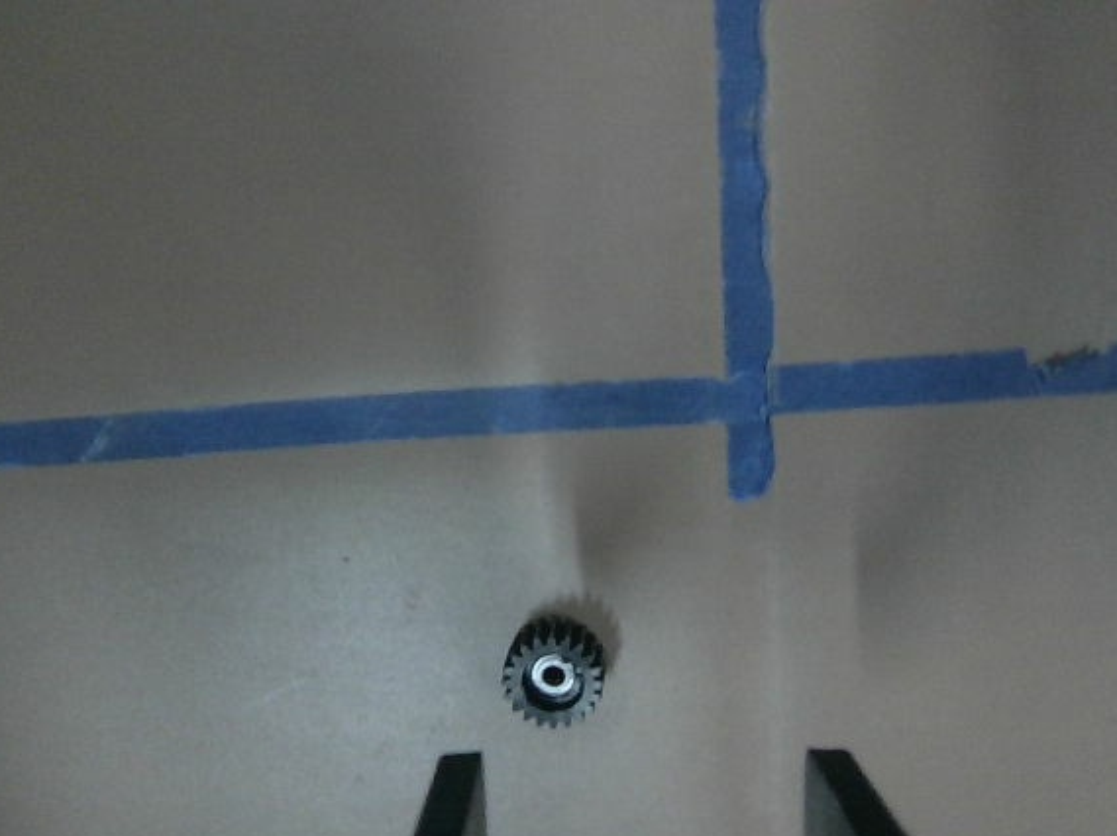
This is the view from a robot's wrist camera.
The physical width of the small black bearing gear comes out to 0.9 inches.
